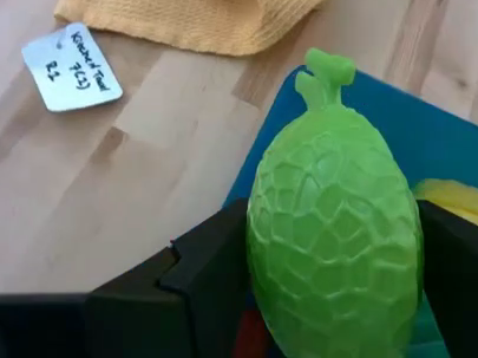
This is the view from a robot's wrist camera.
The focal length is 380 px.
the white tag physical width: 37 millimetres
the white tag depth estimate: 205 millimetres
the green bumpy toy fruit z-depth: 80 millimetres
